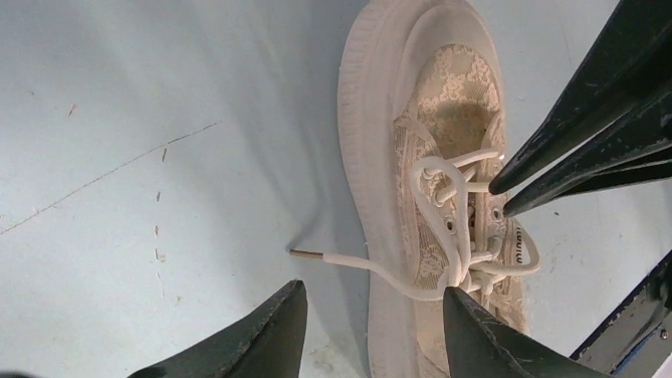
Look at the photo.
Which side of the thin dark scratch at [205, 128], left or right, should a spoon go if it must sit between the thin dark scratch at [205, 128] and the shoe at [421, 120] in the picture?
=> right
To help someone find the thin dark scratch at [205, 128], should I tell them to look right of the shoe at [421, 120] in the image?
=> no
